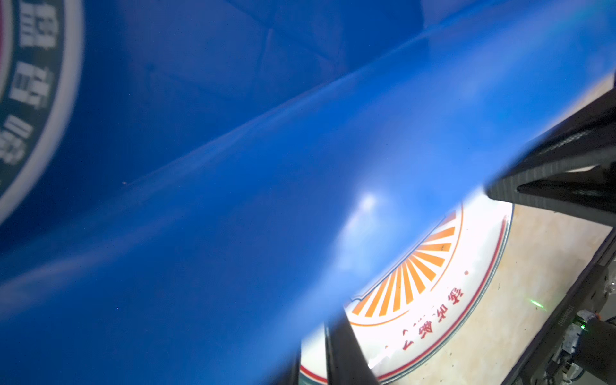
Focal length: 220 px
<question>What distance separates point (519, 346) from the camera?</question>
<answer>10.3 inches</answer>
<question>Compute the depth of point (288, 332) in camera coordinates.</question>
<answer>2.7 inches</answer>
<question>Which is closest to the camera between point (346, 325) and point (393, 341)?</question>
<answer>point (346, 325)</answer>
<question>How far is point (431, 327) to point (346, 325)?</question>
<answer>5.3 inches</answer>
<question>I need to know which is nearer the camera, point (491, 358) or point (431, 327).</question>
<answer>point (431, 327)</answer>
<question>How far apart are point (491, 358) and point (288, 332) in real space, point to point?</question>
<answer>11.9 inches</answer>
<question>Taking depth into account, what's the distance between point (393, 341) and point (58, 79)?</question>
<answer>8.4 inches</answer>
